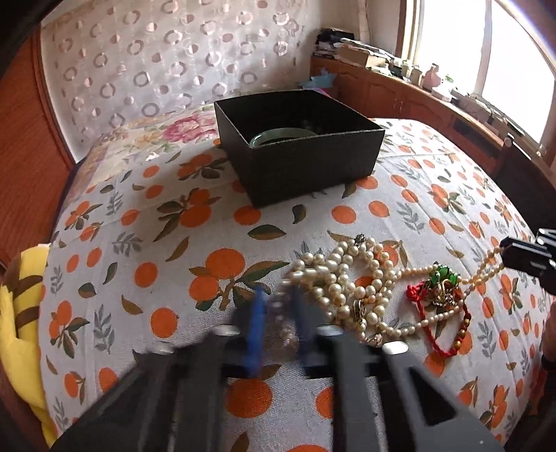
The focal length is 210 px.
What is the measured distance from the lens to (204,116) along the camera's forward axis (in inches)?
36.78

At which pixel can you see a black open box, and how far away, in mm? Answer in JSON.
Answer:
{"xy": [299, 146], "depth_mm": 138}

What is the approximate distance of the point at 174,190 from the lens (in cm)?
18.9

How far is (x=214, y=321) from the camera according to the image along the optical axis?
0.390 feet

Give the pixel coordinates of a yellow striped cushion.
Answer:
(21, 313)

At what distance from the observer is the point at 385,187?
0.636ft

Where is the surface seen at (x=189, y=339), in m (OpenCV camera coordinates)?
(-0.053, 0.062, 0.111)

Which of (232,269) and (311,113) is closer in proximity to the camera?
(232,269)

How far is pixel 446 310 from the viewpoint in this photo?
0.384 ft

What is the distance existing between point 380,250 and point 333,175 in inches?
3.02

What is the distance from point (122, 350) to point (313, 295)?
0.443ft

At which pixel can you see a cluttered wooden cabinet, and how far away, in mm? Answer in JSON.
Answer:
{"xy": [400, 87], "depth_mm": 1003}

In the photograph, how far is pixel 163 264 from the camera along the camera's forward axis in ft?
0.46

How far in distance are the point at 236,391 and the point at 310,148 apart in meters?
0.16

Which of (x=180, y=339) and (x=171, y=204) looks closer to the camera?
(x=180, y=339)

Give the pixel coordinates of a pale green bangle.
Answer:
(278,136)

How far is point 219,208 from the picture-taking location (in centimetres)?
17.4

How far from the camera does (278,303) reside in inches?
4.96

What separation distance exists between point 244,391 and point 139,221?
0.534ft

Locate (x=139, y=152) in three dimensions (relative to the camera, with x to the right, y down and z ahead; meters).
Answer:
(-0.612, -0.373, 0.748)

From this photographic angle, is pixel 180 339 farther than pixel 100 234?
No
